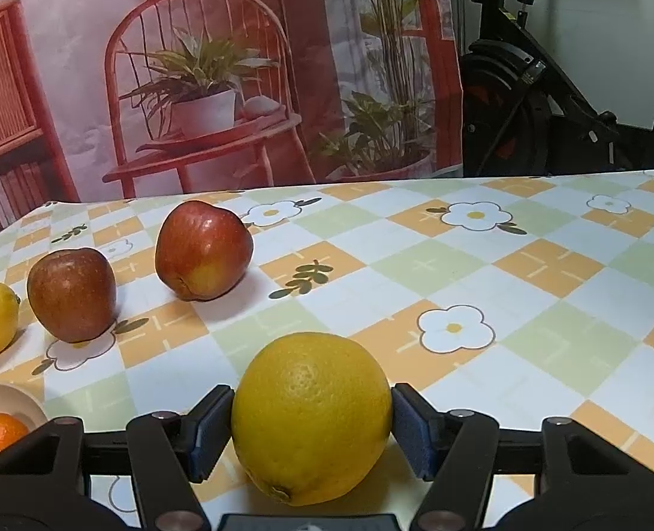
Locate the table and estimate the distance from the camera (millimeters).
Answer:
(552,278), 247 millimeters

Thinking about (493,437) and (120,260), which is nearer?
(493,437)

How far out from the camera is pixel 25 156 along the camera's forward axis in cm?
73.2

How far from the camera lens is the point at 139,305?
0.972ft

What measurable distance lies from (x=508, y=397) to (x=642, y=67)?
1.28m

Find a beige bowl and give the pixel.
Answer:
(13, 398)

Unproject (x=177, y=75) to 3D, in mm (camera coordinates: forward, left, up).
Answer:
(836, 307, 399)

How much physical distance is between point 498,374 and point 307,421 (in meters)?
0.11

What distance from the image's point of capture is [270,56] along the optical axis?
0.92 metres

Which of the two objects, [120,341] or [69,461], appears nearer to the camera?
[69,461]

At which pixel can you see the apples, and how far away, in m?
[73,293], 0.241 m

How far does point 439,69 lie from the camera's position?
44.31 inches

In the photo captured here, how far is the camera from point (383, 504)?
0.14 metres

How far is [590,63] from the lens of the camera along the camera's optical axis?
109.8 centimetres

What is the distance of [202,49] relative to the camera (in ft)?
2.75

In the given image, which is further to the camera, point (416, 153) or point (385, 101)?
point (416, 153)

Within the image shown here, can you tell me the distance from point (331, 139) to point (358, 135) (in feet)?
0.25

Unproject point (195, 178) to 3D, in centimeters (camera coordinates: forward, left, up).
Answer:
(94.2, 28.8, 19.3)

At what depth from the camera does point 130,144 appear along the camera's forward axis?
0.85 meters

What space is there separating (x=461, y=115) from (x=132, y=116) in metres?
0.90
